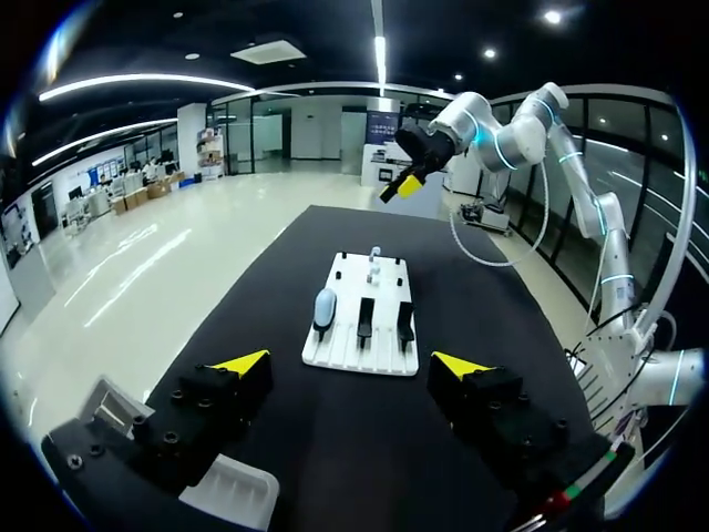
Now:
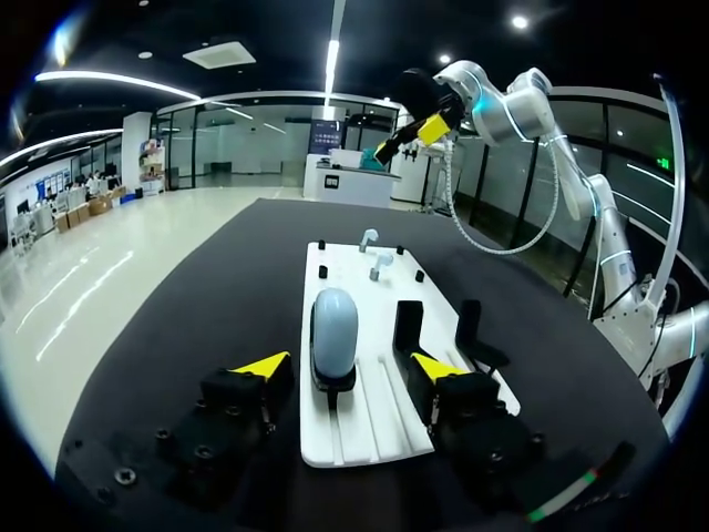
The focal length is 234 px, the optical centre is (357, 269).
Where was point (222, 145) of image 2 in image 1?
[280, 132]
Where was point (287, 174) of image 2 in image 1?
[346, 161]
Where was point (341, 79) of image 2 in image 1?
[394, 70]
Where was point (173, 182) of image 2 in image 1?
[232, 167]
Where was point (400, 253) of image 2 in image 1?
[397, 263]
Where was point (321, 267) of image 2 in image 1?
[337, 272]
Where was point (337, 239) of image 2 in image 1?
[359, 249]
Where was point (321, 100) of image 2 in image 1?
[376, 90]
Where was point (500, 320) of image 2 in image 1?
[444, 320]
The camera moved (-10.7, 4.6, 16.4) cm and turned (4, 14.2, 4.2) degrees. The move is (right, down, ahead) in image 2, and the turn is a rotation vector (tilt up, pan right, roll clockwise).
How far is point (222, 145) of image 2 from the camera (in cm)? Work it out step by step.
Same point in image 1: (280, 132)
Lens distortion: too large to triangulate
Estimated depth ≈ 391.9 cm
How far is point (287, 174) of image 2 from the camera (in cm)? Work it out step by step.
Same point in image 1: (346, 161)
Lens distortion: too large to triangulate
Estimated depth ≈ 443.5 cm
